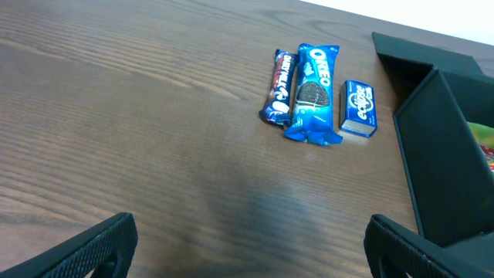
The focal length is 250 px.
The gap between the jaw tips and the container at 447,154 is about 23 cm.
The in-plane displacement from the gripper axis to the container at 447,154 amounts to 18 cm right and 4 cm down.
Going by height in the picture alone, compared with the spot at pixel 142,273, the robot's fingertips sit higher.
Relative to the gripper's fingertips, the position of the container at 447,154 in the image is higher.
